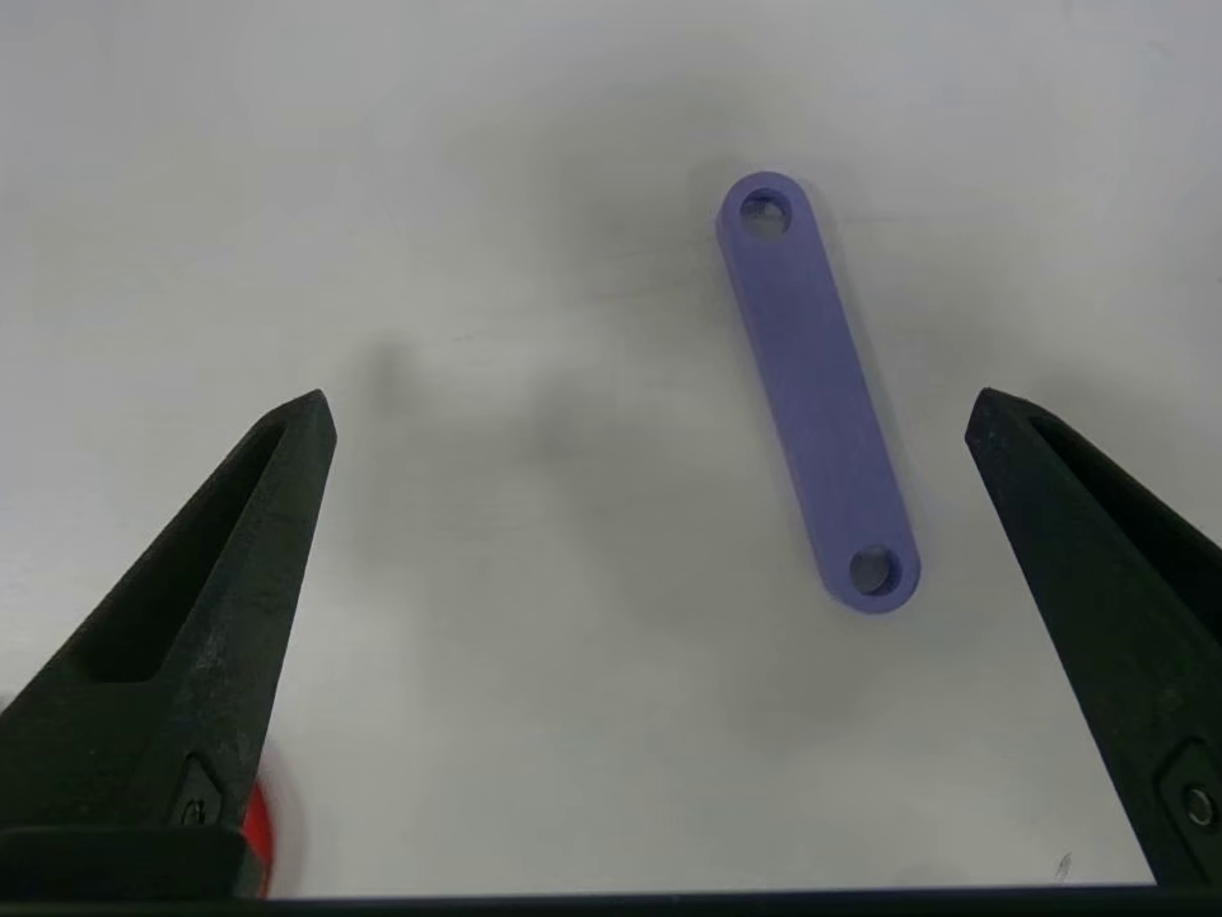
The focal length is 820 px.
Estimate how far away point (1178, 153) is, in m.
0.166
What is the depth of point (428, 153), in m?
0.167
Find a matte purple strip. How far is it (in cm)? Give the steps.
Position in the image: (849, 498)
Edges: (751, 176), (884, 611)
Size in the image = sqrt((884 - 751)**2 + (611 - 176)**2) = 455 px
Physical size ~ 8.7 cm
Depth = focal length * physical size / size in the image = 820 * 8.7 / 455 = 15.7 cm
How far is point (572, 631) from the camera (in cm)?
16.2
